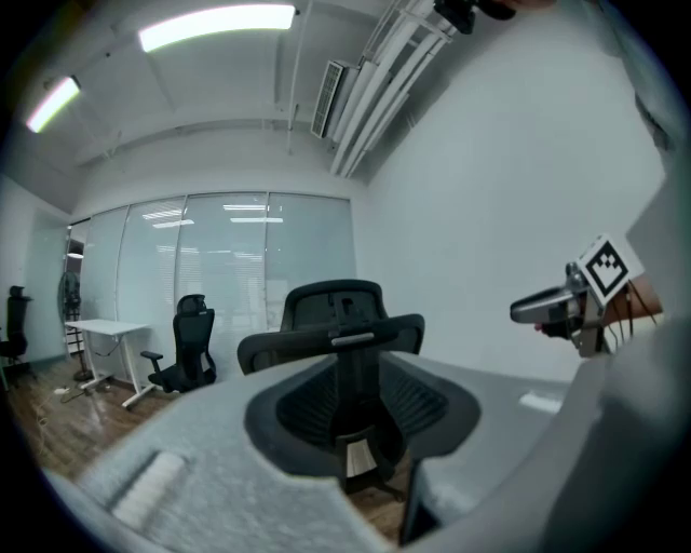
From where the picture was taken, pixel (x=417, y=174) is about 130.3 cm away.
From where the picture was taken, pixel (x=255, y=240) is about 165.9 cm away.
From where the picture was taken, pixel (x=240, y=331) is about 151.8 cm away.
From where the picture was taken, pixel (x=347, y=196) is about 208.3 cm away.
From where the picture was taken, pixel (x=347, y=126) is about 137.3 cm away.
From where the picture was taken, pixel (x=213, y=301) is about 144.1 cm away.
